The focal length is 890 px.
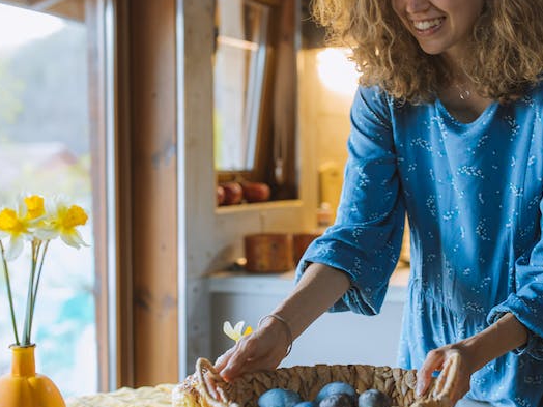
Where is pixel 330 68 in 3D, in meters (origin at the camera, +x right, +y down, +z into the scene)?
(0.24, -0.55, 3.64)

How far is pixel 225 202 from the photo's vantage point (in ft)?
10.1

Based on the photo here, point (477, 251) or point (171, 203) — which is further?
point (171, 203)

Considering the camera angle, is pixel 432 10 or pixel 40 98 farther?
pixel 40 98

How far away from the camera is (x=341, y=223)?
1.52 metres

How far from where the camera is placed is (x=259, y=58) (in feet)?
11.1

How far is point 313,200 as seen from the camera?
3.73 metres

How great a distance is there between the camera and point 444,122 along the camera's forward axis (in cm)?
146

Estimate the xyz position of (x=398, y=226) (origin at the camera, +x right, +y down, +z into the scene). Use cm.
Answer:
(22, 4, 154)

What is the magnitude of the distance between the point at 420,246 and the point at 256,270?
1463mm

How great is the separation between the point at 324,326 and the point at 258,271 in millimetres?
303

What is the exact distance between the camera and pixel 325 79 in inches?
143

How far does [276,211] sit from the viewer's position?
3.40 metres

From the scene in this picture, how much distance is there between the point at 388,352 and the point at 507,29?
5.02 ft

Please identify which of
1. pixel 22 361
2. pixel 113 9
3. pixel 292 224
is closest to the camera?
pixel 22 361

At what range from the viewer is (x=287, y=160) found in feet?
11.6

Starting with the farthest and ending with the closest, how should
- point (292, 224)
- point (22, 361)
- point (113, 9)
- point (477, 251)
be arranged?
point (292, 224)
point (113, 9)
point (477, 251)
point (22, 361)

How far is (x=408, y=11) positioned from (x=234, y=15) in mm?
1837

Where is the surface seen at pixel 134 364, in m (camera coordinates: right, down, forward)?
(-0.43, 0.51, 2.84)

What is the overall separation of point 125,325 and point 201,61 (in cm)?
87

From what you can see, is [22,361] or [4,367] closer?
[22,361]

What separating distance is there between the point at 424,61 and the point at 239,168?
1.83 metres

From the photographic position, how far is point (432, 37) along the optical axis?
1381 mm
